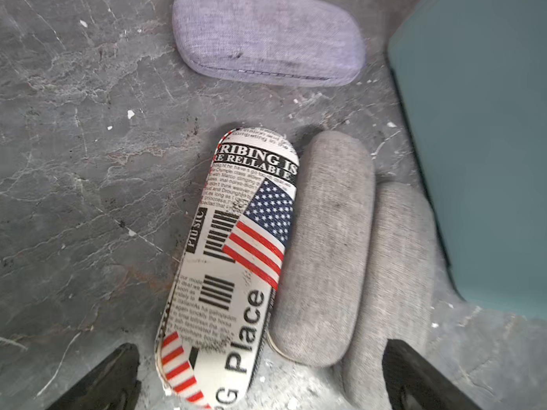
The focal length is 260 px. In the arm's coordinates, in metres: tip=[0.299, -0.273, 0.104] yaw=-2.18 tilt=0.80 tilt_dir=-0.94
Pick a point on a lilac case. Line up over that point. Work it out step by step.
Lilac case: pixel (266, 36)
Where the gripper would land: (231, 339)
Offset right in the picture ≈ 0.017 m
Offset up in the picture ≈ 0.190 m
Picture right, in the arm's axes = (cos(yaw), sin(yaw)) = (cos(-2.18), sin(-2.18)) = (-0.572, -0.820)
Picture up, in the arm's axes = (-sin(yaw), cos(yaw)) = (0.820, -0.572)
Move = offset right * picture right + offset up * picture up = 0.017 * (-0.572, -0.820) + 0.190 * (0.820, -0.572) = (0.146, -0.123) m
New position = tip + move = (0.299, -0.273) + (0.146, -0.123) = (0.445, -0.396) m
Distance to move = sqrt(0.146^2 + (-0.123)^2) = 0.191 m
Lined up before moving (within 0.02 m)? 0.191 >= 0.02, so no
